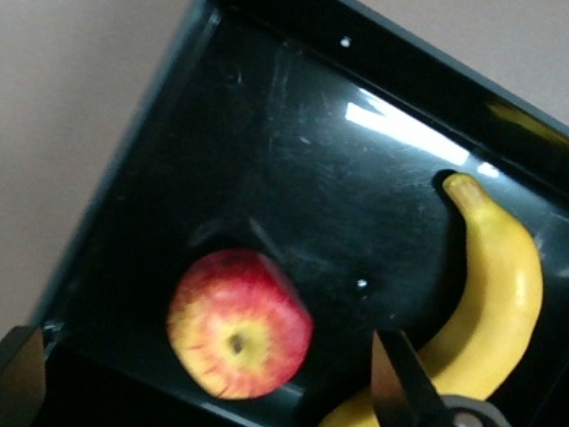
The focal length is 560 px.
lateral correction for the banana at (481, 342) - right
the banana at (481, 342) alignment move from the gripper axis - 14.2 centimeters to the right, 5.5 centimeters down
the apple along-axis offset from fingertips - 10.0 centimeters
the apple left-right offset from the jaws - 0.9 centimeters to the right
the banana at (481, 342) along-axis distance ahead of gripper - 14.0 centimeters
